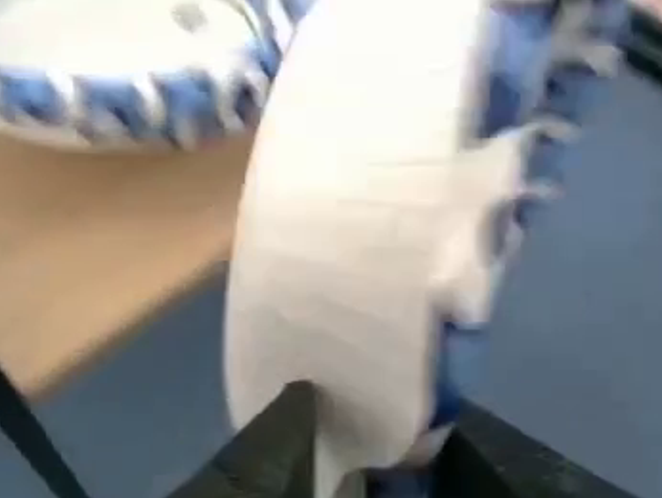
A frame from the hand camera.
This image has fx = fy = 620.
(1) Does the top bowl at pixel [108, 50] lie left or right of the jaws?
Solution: Pretty sure it's left.
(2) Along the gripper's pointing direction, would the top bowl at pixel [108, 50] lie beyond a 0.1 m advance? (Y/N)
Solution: Y
